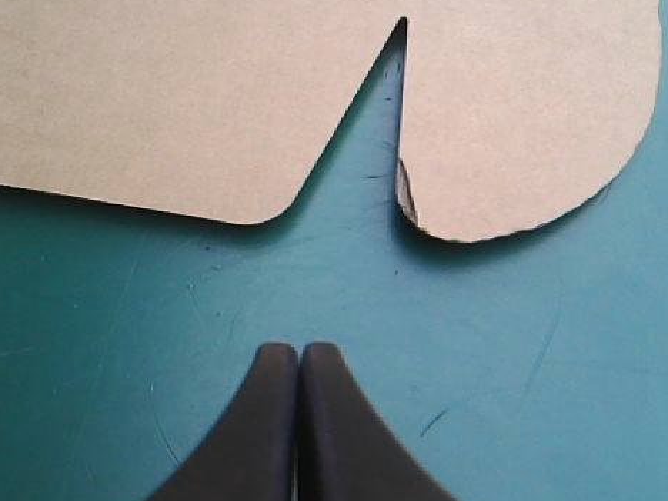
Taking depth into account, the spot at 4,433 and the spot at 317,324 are 10.4 centimeters apart.
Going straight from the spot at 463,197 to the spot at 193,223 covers 9.4 centimeters.
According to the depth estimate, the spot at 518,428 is 22.4 centimeters from the camera.
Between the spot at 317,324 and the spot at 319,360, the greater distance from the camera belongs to the spot at 317,324.
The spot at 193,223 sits 24.6 centimeters from the camera.
